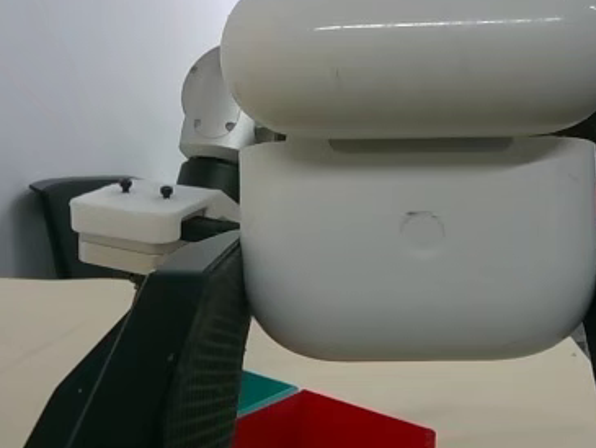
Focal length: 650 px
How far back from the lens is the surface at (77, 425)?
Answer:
6.4 cm
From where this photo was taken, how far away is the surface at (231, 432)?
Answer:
8.5 cm
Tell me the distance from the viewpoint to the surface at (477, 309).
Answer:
8.4 cm
